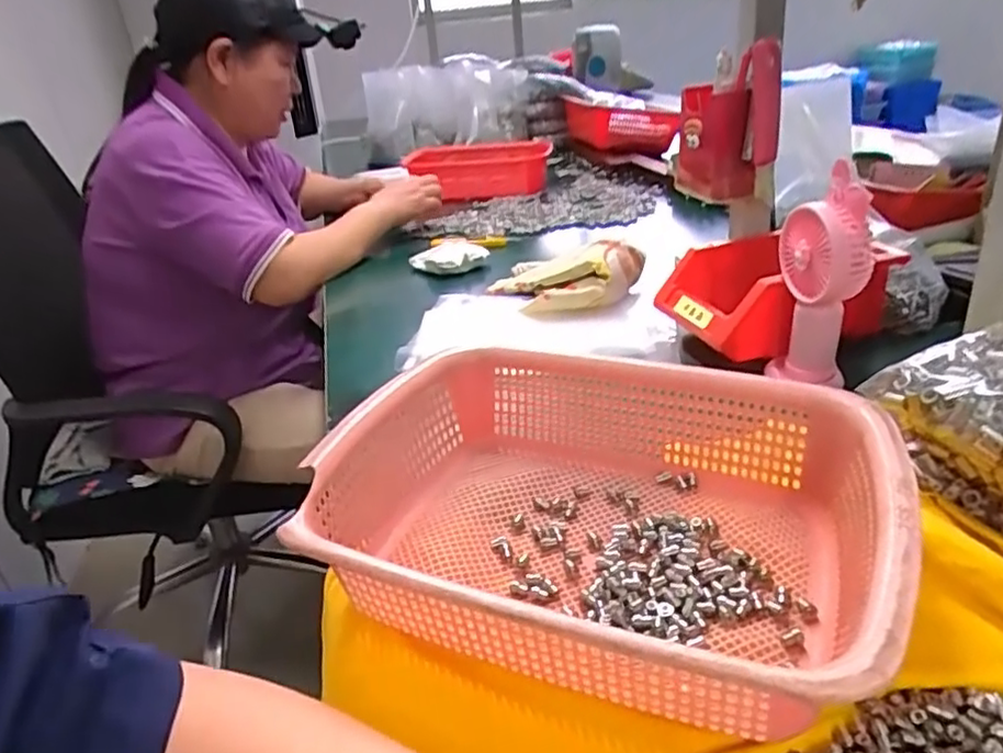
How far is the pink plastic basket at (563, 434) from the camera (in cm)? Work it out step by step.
Edges: (309, 454), (916, 603)
True size ≈ 34.2 cm
Size in pixels = √((916 − 309)² + (603 − 454)²) = 625 px
Focal length ≈ 700 px
Distance = focal length × true size / size in pixels = 700 × 34.2 / 625 = 38.3 cm
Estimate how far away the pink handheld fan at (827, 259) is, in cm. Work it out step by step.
Edges: (837, 159), (814, 383)
True size ≈ 17.5 cm
Size in pixels = √((837 − 814)² + (383 − 159)²) = 225 px
Distance = focal length × true size / size in pixels = 700 × 17.5 / 225 = 54.4 cm
